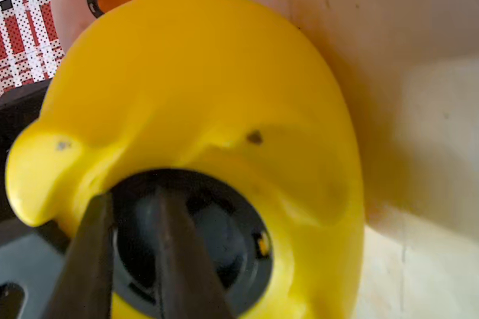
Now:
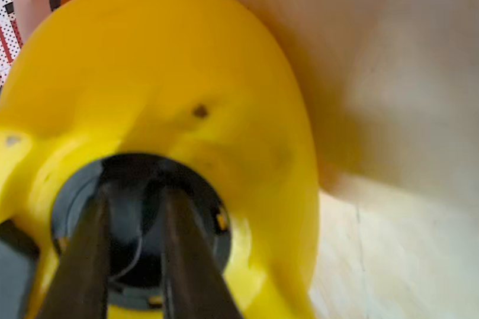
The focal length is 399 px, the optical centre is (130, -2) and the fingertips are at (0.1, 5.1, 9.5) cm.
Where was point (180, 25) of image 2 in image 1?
[235, 46]
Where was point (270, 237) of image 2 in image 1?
[315, 269]
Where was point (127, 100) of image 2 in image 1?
[176, 118]
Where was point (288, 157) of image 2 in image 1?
[342, 193]
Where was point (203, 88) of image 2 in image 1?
[257, 115]
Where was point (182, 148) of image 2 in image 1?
[229, 170]
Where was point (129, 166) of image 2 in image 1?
[172, 181]
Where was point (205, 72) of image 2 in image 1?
[259, 98]
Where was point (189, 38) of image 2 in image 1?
[244, 61]
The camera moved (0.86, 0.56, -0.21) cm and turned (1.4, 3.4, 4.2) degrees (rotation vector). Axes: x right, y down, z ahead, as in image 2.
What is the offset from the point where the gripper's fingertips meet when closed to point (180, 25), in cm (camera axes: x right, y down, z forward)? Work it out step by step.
Match in image 1: (235, 46)
Lens distortion: small
With the camera's turn undone = (235, 46) rotated by (-1.4, -3.4, -4.2) degrees = (214, 48)
Parallax in x = 214 - 180 = 34 px
Pixels from centre = 214 - 130 = 84 px
Depth = (focal length × move right - pixels from centre × move ahead) / parallax = (399 × 0.86 - 84 × (-0.21)) / 34 = (343.14 - (-17.64)) / 34 = 360.78 / 34 = 10.6 cm
Right of the camera = (x - centre x) × depth / focal length = (180 - 130) × 10.6 / 399 = 1.3 cm
Down from the camera = (y - centre y) × depth / focal length = (25 - (-2)) × 10.6 / 399 = 0.7 cm
From the fingertips = (right, down, depth) - fingertips = (1.3, 0.7, 10.6) - (0.1, 5.1, 9.5) = (1.2, -4.4, 1.1) cm
Between the fingers? no
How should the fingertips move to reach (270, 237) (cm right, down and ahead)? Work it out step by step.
Match in image 1: (315, 269)
Lens distortion: small
With the camera's turn undone = (315, 269) rotated by (-1.4, -3.4, -4.2) degrees = (309, 263)
Parallax in x = 309 - 270 = 39 px
Pixels from centre = 309 - 130 = 179 px
Depth = (focal length × move right - pixels from centre × move ahead) / parallax = (399 × 0.86 - 179 × (-0.21)) / 39 = (343.14 - (-37.59)) / 39 = 380.73 / 39 = 9.8 cm
Right of the camera ≈ 3.5 cm
Down from the camera ≈ 5.5 cm
From the fingertips = (right, down, depth) - fingertips = (3.5, 5.5, 9.8) - (0.1, 5.1, 9.5) = (3.4, 0.4, 0.3) cm
Between the fingers? maybe
